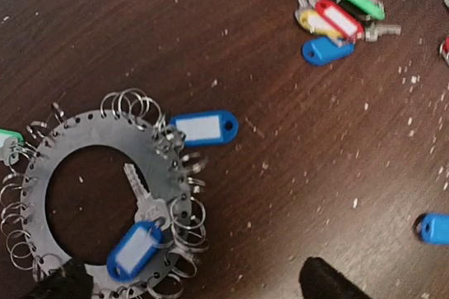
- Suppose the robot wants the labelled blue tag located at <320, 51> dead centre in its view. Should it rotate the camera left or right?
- Right
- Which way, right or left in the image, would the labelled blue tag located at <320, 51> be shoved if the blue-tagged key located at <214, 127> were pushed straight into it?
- Right
